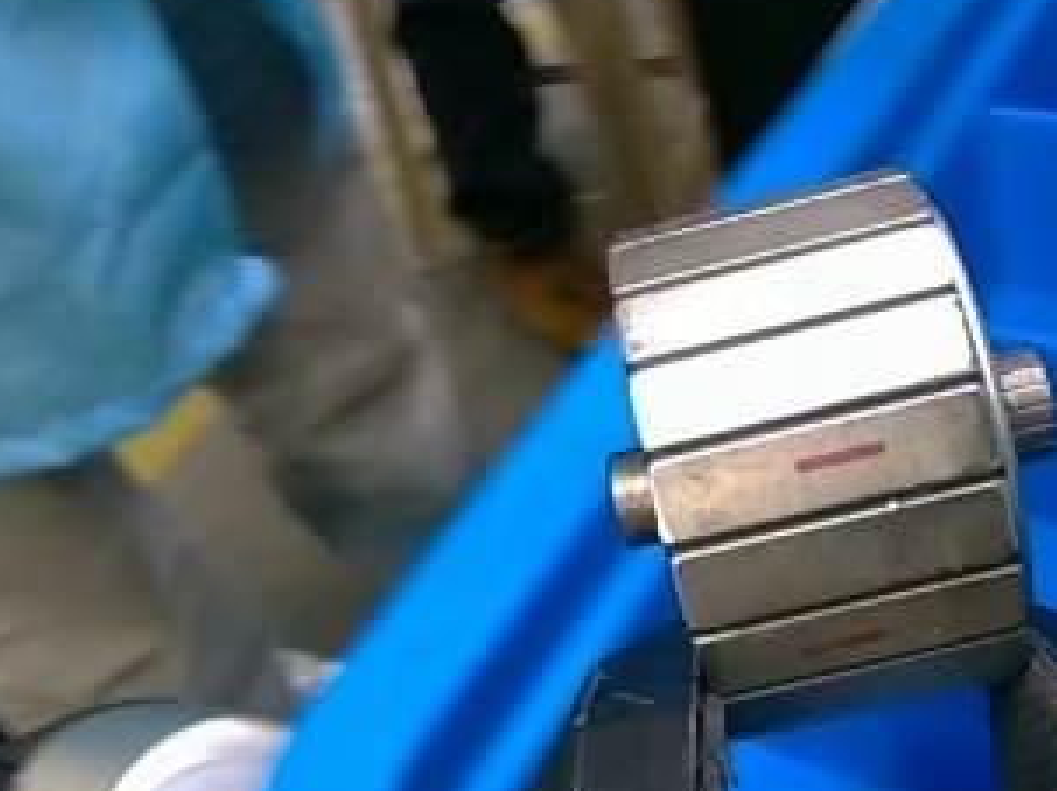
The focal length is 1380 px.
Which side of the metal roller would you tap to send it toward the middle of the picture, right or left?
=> right
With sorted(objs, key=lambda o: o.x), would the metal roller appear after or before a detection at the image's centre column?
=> after
